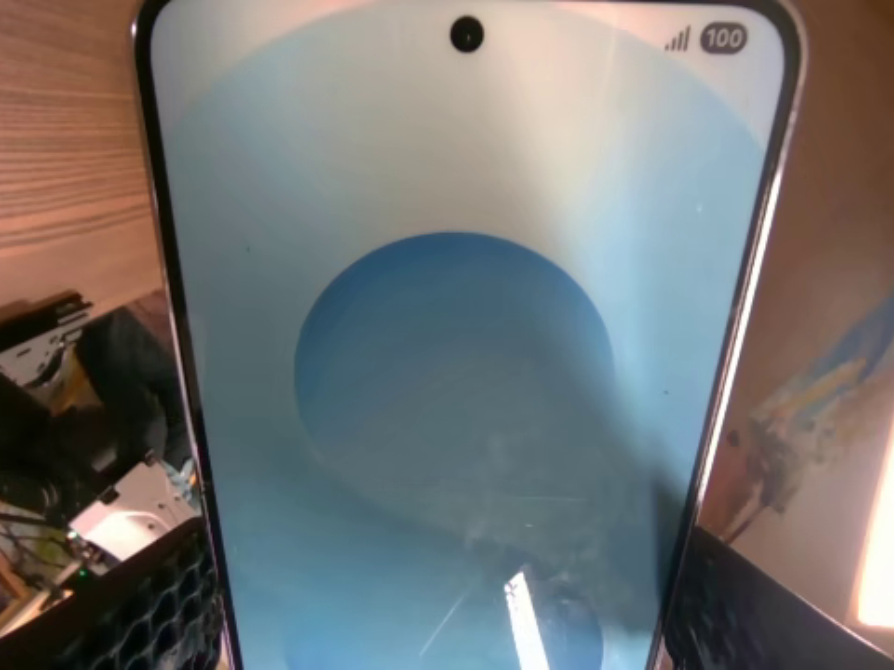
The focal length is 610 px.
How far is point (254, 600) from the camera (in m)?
0.091
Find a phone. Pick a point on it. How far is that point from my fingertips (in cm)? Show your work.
Where the fingertips would meet: pixel (444, 550), depth ≈ 9.5 cm
Phone: pixel (462, 175), depth ≈ 6.7 cm
Ahead = object depth - fingertip depth = 6.7 - 9.5 = -2.8 cm
Right of the fingertips ≈ 0.2 cm
Down from the fingertips ≈ -5.1 cm
Straight-line distance = √(ahead² + right² + down²) = √((-2.8)² + 0.2² + (-5.1)²) = 5.8 cm
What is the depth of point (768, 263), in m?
0.840
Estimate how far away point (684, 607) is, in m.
0.087
